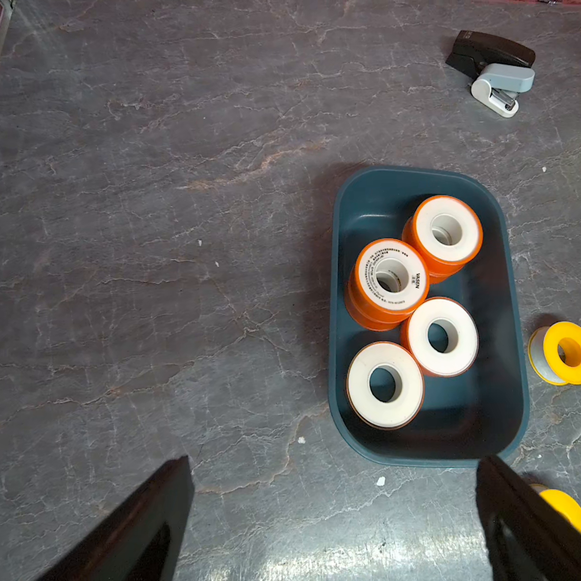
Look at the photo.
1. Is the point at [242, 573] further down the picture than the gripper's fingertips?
Yes.
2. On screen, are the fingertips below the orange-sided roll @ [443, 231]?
Yes.
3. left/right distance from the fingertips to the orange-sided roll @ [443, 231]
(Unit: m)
Right 0.114 metres.
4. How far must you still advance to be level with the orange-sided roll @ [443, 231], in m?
0.261 metres.
